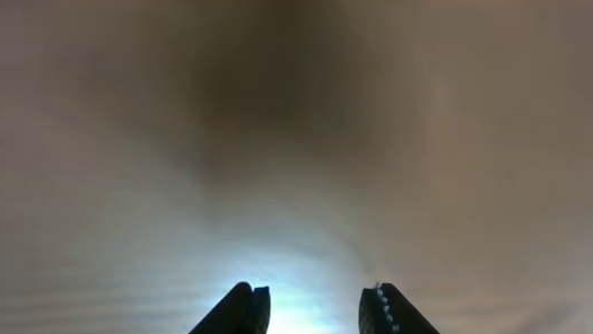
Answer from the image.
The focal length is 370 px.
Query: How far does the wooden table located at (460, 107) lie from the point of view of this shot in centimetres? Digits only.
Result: 19.0
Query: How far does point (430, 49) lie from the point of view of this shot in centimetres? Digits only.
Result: 18.7
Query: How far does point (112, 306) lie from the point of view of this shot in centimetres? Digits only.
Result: 17.3
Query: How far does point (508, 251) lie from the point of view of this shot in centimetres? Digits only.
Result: 19.6
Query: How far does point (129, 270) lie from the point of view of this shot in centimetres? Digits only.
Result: 17.3
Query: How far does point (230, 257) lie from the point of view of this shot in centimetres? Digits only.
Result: 17.8
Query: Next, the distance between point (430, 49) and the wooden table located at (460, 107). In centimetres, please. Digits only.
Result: 3.4
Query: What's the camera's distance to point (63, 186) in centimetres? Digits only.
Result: 16.9
